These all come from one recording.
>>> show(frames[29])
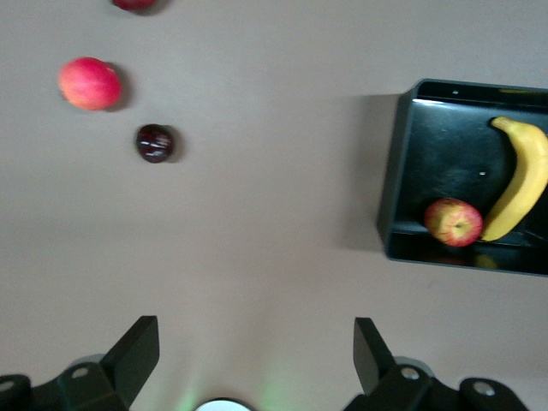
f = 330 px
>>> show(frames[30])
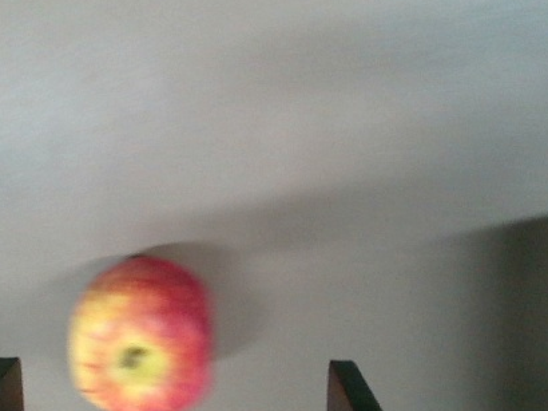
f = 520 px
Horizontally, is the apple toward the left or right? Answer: Left
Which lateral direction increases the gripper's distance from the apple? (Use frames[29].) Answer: Left
